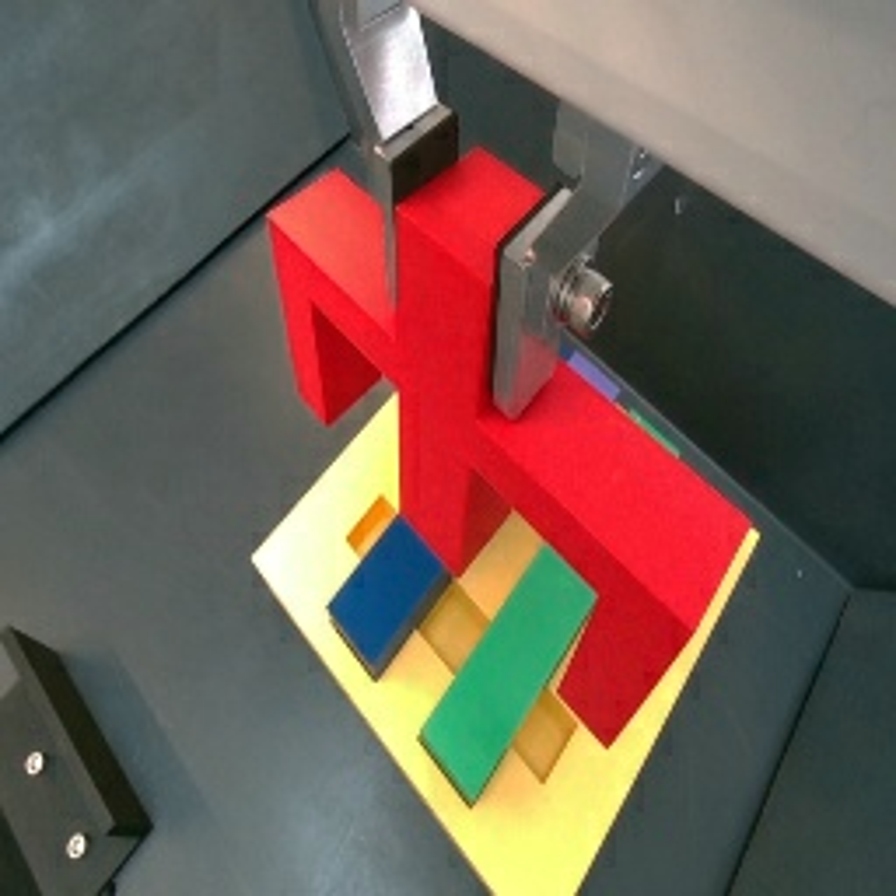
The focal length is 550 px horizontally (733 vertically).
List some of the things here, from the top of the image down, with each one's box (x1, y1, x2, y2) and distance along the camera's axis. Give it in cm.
1. blue block: [567, 350, 620, 402], 31.0 cm
2. yellow board: [252, 399, 760, 896], 28.6 cm
3. blue block: [329, 518, 448, 679], 30.8 cm
4. green block: [420, 550, 595, 805], 28.5 cm
5. black metal bracket: [0, 630, 150, 896], 32.9 cm

